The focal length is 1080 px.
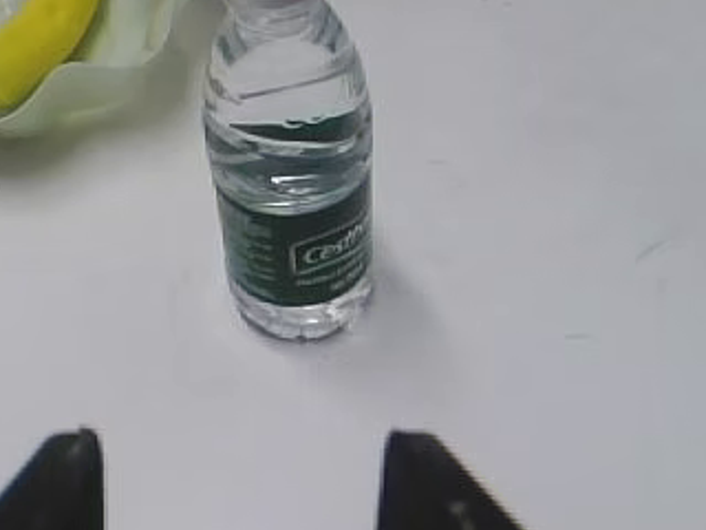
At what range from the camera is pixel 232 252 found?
16.03 inches

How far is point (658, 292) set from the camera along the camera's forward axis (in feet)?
1.48

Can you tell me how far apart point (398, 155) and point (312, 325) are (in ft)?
0.37

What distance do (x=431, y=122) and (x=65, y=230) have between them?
0.18 m

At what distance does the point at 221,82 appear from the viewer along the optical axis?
1.152 feet

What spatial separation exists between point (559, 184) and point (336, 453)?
164mm

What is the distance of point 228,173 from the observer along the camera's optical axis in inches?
14.56

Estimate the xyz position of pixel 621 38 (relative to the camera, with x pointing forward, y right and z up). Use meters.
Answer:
(0.549, 0.129, 0.111)

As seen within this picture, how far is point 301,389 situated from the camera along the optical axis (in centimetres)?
42.1

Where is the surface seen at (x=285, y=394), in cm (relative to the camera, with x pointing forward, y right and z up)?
(42.1, -2.6, -5.0)

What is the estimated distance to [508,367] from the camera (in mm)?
427

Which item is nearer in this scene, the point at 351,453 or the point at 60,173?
the point at 351,453

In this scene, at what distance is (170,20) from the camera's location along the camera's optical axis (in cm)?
49.5

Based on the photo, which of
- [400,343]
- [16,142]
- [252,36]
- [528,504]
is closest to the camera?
[252,36]

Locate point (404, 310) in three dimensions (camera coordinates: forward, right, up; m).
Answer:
(0.445, 0.021, -0.018)

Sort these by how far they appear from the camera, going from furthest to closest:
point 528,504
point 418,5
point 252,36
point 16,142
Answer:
1. point 418,5
2. point 16,142
3. point 528,504
4. point 252,36

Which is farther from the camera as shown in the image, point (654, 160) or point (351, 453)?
point (654, 160)

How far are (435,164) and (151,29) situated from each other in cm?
16.8

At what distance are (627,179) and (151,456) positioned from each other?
9.31 inches

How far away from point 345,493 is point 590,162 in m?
0.19

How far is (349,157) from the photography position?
1.214 feet

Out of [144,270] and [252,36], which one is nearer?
[252,36]

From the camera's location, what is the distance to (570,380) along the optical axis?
16.67 inches
